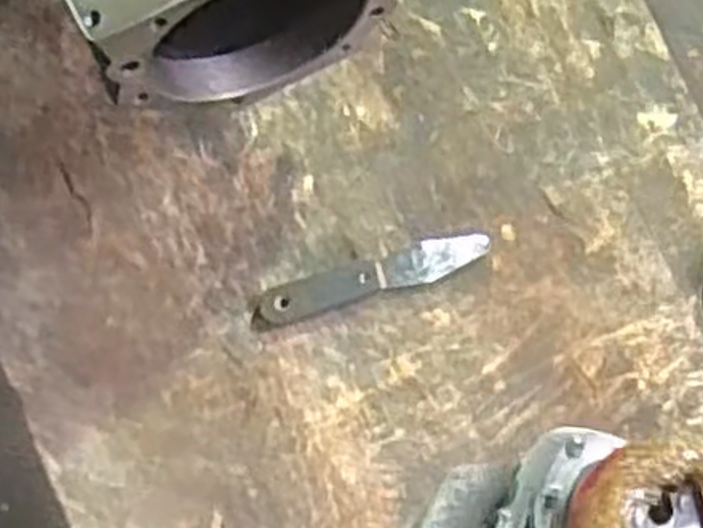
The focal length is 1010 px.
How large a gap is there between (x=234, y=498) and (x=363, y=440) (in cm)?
10.6

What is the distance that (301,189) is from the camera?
2.720ft

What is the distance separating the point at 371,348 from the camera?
803 millimetres

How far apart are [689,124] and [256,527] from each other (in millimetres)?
463

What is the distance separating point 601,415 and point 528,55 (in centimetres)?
29.4

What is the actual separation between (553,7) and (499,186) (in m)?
0.154

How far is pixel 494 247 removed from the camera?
79.8cm

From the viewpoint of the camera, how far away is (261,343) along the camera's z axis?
0.815 meters

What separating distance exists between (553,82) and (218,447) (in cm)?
38.8

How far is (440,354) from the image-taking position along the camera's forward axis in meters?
0.796

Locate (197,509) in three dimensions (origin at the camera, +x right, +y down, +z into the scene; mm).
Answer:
(-113, 188, 810)

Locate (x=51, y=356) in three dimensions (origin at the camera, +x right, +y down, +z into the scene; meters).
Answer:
(-0.221, 0.071, 0.838)

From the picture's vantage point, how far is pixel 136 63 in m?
0.633

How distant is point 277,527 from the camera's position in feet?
2.617

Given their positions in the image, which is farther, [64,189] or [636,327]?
[64,189]

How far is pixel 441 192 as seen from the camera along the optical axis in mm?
808

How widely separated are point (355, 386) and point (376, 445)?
0.049 meters

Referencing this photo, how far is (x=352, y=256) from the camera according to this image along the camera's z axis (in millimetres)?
810

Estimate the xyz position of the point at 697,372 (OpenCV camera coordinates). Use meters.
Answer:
(0.269, 0.084, 0.758)

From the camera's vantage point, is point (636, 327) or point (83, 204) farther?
point (83, 204)
